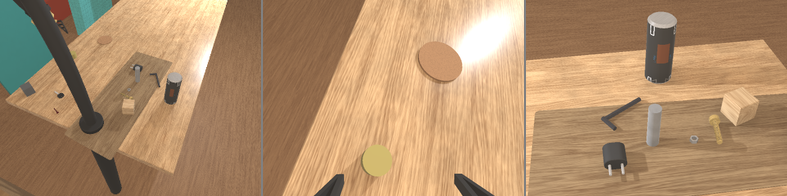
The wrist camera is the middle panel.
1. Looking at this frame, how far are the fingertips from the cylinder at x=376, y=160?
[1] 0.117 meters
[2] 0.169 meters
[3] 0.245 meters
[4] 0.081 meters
[1] 0.117 meters
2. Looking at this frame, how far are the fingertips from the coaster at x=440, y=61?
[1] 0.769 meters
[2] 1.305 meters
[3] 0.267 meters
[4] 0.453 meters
[3] 0.267 meters
